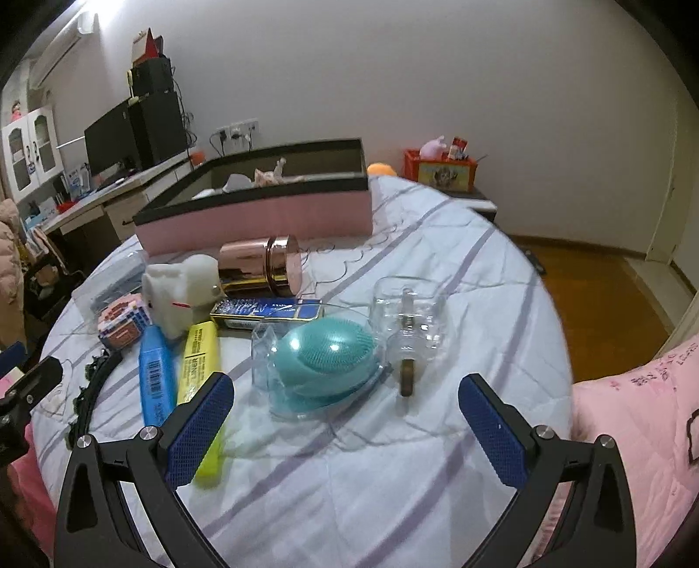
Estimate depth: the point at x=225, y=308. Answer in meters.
0.173
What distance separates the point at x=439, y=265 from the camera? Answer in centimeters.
20.6
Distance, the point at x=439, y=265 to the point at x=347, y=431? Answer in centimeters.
14.7
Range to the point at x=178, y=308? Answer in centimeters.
15.5
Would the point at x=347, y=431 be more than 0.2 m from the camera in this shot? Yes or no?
no
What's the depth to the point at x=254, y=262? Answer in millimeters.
175
